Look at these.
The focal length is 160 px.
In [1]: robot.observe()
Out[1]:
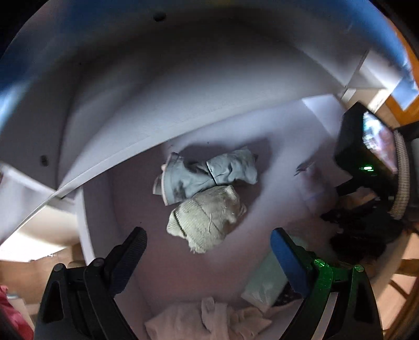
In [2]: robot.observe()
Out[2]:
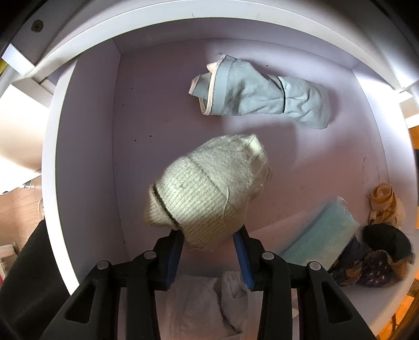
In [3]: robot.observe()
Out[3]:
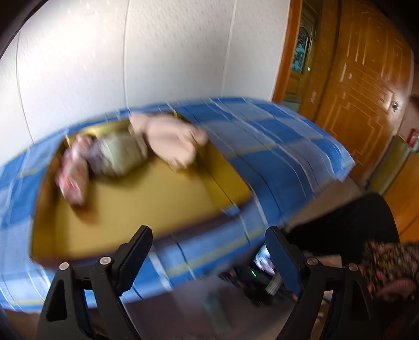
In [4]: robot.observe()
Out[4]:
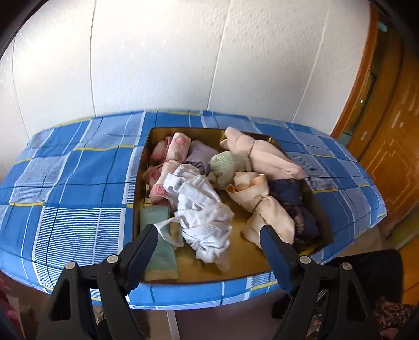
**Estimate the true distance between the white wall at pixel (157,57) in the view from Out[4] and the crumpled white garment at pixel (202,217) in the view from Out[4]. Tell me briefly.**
~16.8 inches

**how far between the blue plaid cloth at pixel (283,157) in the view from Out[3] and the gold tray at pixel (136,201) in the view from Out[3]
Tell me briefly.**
About 13.1 inches, straight-line.

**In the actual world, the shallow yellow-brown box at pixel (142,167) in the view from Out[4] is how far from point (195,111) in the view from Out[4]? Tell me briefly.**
Estimated: 12.2 inches.

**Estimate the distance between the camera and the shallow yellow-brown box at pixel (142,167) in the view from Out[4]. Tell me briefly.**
About 11.2 inches.

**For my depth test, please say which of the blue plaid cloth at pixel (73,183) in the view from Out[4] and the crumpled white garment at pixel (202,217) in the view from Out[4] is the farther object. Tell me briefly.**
The blue plaid cloth, by depth.

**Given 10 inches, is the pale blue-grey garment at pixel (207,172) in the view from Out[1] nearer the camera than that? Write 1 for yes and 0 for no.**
1

